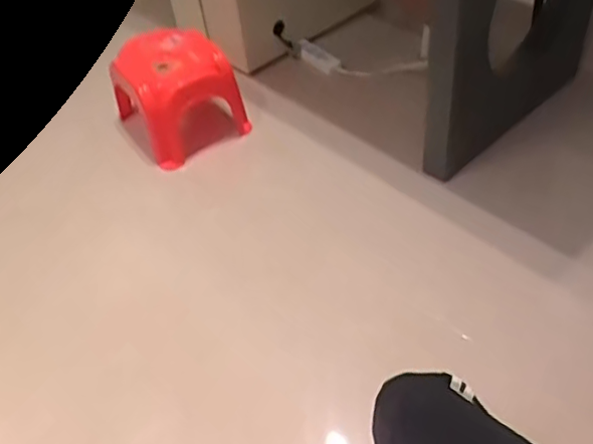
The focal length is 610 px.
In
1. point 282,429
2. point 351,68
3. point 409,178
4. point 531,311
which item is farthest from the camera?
point 351,68

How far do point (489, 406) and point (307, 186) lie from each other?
0.766 metres

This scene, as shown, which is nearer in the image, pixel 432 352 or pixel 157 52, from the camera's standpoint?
pixel 432 352

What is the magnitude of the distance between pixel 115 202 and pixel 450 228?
961mm

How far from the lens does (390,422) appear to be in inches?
23.13

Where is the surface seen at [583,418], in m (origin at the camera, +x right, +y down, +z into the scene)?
(0.726, 0.497, 1.557)

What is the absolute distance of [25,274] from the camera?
1.635 meters

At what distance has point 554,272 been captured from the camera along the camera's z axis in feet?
4.415

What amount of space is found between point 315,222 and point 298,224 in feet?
0.201

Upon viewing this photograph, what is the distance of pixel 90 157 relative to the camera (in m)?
1.880

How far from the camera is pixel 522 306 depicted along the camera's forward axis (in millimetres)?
1457

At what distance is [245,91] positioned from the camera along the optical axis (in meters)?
2.079

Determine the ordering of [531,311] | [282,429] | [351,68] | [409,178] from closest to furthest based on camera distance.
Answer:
[282,429], [531,311], [409,178], [351,68]

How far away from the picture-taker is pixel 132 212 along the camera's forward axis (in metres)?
1.794

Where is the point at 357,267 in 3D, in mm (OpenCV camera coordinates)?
(157, 118, 1583)

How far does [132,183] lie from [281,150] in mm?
459

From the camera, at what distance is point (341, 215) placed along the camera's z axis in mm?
1616

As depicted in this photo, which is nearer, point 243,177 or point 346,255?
point 346,255

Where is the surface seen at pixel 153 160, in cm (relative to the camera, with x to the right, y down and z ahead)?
(-43.8, -18.9, 187.9)

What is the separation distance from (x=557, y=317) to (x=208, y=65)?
1.243 meters

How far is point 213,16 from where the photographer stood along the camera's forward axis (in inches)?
87.56

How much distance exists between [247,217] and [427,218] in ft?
1.669
